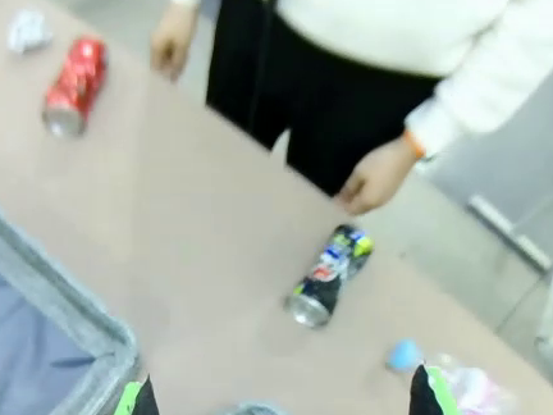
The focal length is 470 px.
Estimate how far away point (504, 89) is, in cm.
49.8
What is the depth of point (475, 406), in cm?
45.6
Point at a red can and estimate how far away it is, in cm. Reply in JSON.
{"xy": [73, 82], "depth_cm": 48.9}
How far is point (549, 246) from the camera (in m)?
1.754
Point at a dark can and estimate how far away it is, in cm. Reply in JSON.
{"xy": [329, 276], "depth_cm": 47.3}
